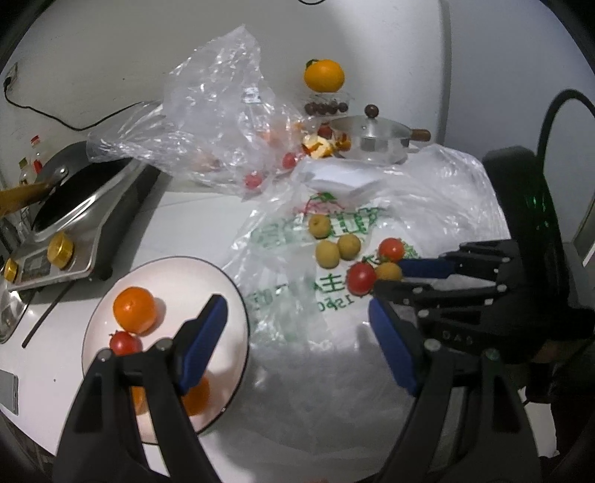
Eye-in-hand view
What's the distance from my viewpoint to the white plate @ x=238, y=305?
1: 107 mm 2: 165 mm 3: 256 mm
2

Say which is nearer to the lens: the lidded steel pot @ x=376, y=138 or the small tomato @ x=125, y=342.
1: the small tomato 2: the lidded steel pot
1

distance from camera to the white counter @ x=186, y=223?
1: 306 mm 2: 3163 mm 3: 667 mm 4: 1452 mm
1

How far into the scene is point x=453, y=156, counting from the camera?
1: 200 mm 2: 402 mm 3: 809 mm
1

Compare the depth of the large orange @ x=324, y=74 and point x=292, y=374. Which is farther?
1: the large orange @ x=324, y=74 2: point x=292, y=374
1

Between the lidded steel pot @ x=376, y=138 and the white plate @ x=238, y=305, how far is it?
1: 345 mm 2: 745 mm
1

